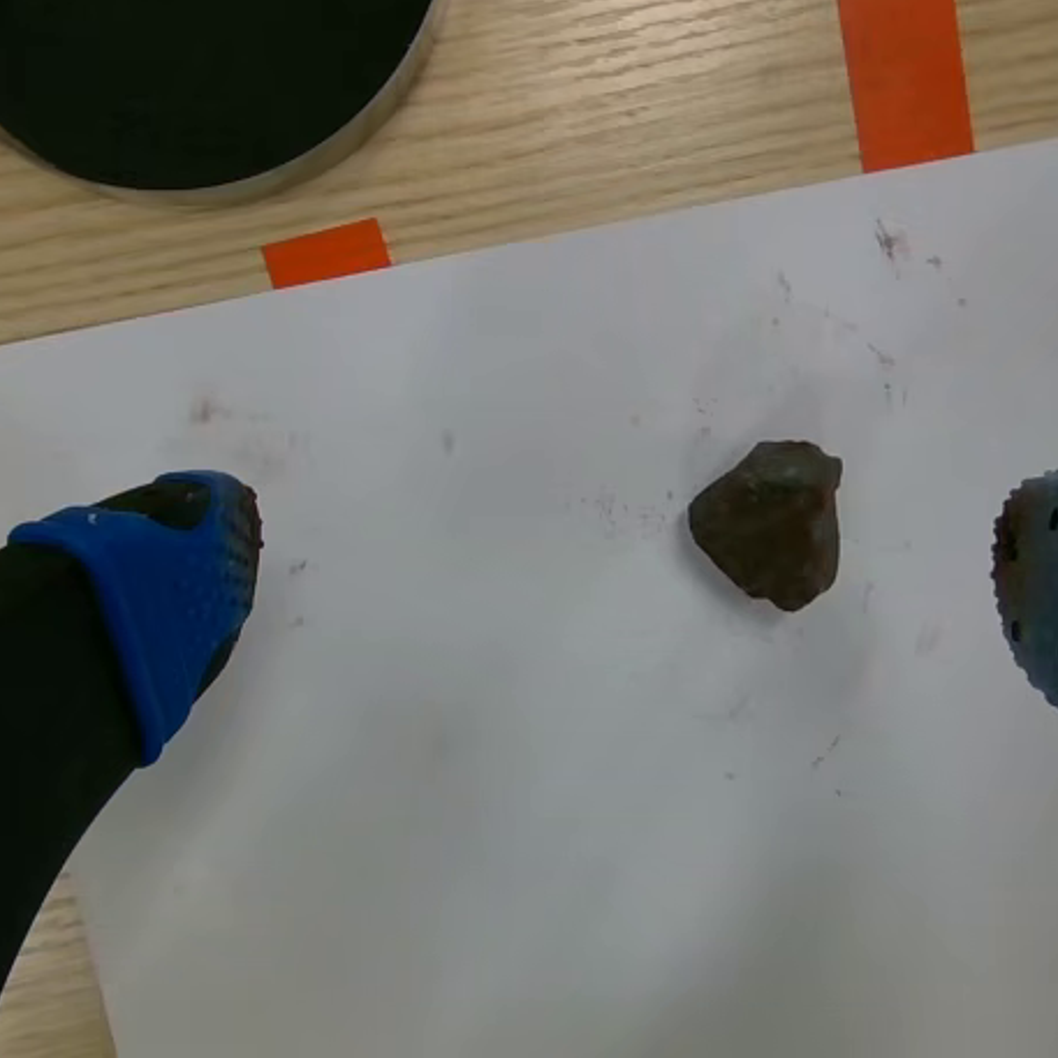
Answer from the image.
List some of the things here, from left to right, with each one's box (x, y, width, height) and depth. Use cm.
1. orange tape strip: [262, 218, 129, 71]; 15.3 cm
2. brown rock: [688, 440, 155, 171]; 14.4 cm

